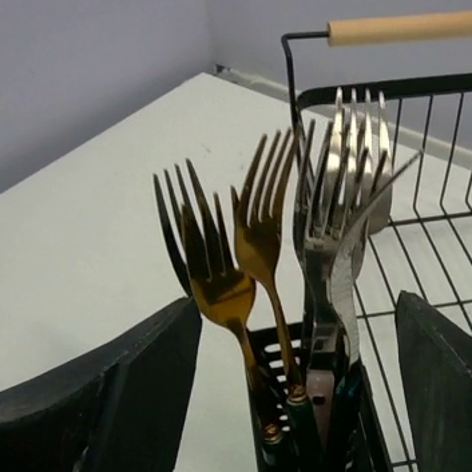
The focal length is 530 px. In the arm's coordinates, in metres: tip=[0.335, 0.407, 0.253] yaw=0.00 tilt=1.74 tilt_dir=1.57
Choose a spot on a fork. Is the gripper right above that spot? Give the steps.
Fork: at (222, 289)
Where the gripper would land: (305, 464)
Gap right in the picture ≈ -0.030 m
Gap up in the picture ≈ 0.039 m
Picture right, in the arm's axes = (cos(yaw), sin(yaw)) = (cos(0.00), sin(0.00)) = (1.000, 0.000)
Picture up, in the arm's axes = (-sin(yaw), cos(yaw)) = (0.000, 1.000)
Move = gap right × picture right + gap up × picture up = -0.030 × (1.000, 0.000) + 0.039 × (0.000, 1.000) = (-0.030, 0.039) m
New position = tip + move = (0.335, 0.407) + (-0.030, 0.039) = (0.305, 0.446) m
Length of the move = √((-0.030)² + 0.039²) = 0.049 m
Lined up (within 0.02 m)? 0.049 ≥ 0.02, so no
